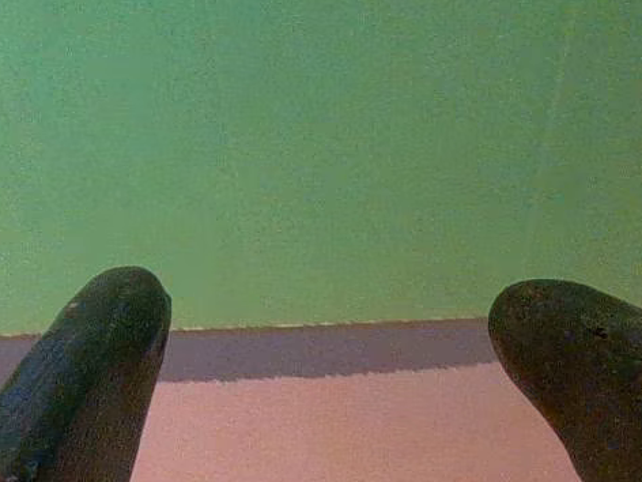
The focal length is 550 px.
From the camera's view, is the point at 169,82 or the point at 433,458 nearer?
the point at 169,82

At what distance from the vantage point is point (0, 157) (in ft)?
0.684

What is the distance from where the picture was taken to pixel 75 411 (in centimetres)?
6.1

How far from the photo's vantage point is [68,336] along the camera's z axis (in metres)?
0.071

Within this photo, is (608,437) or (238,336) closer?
(608,437)

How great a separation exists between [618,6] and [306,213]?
4.97 inches

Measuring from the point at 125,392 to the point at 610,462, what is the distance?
0.067 meters

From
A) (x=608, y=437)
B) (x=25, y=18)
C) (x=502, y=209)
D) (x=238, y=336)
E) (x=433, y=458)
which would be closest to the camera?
(x=608, y=437)

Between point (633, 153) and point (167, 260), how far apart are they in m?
0.188

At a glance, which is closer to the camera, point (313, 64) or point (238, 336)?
point (313, 64)

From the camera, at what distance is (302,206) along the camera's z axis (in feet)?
0.725

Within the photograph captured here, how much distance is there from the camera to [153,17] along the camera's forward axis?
184mm

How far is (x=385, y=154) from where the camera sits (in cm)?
21.0

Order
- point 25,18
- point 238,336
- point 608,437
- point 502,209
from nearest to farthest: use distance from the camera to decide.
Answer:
point 608,437
point 25,18
point 502,209
point 238,336

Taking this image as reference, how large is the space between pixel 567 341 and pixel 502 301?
1.8 centimetres

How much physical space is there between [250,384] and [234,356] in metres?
0.023

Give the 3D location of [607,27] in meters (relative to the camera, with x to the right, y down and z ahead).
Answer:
(0.094, -0.070, 0.188)

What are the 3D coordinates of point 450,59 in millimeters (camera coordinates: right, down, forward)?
(44, -62, 192)

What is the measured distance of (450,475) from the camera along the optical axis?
0.329 m

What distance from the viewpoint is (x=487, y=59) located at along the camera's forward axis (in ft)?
0.631

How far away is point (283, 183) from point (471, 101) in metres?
0.075

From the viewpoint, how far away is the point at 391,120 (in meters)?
0.203

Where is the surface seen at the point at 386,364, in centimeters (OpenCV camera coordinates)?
(3.3, 6.2, 27.6)
